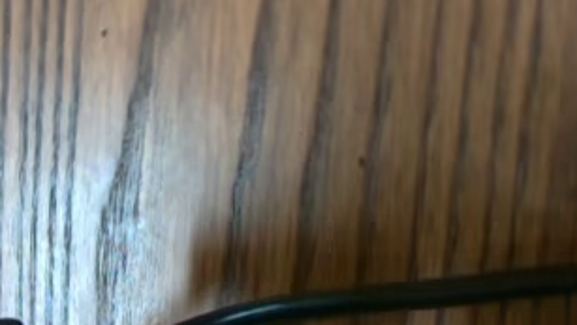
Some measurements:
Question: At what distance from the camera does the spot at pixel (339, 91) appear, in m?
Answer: 0.118

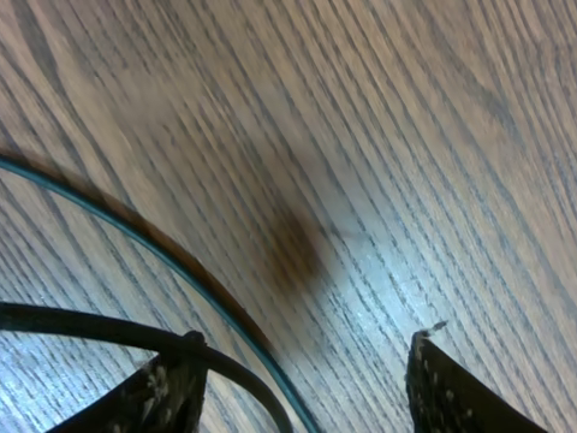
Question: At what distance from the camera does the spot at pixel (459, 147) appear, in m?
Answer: 0.135

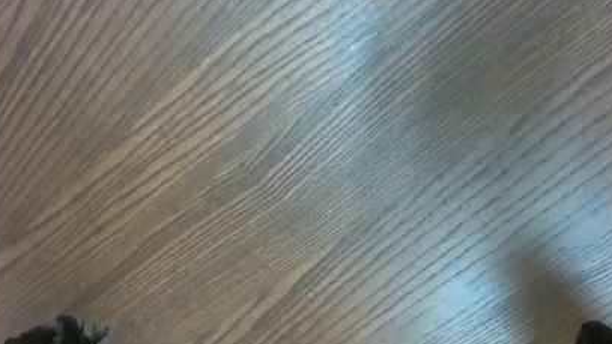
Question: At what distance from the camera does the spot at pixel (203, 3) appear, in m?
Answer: 0.334

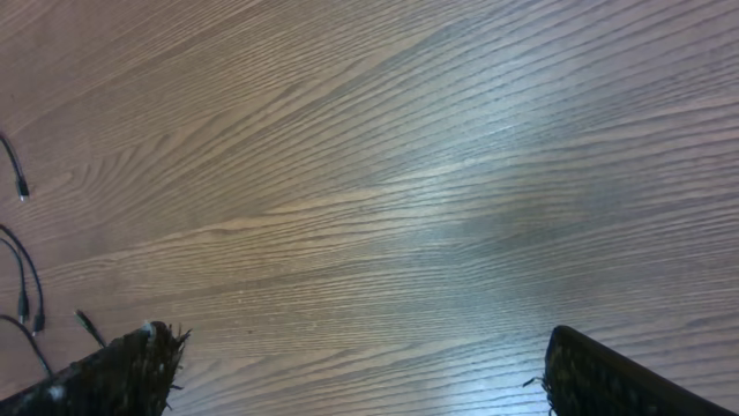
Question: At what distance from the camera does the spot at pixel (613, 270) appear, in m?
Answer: 0.307

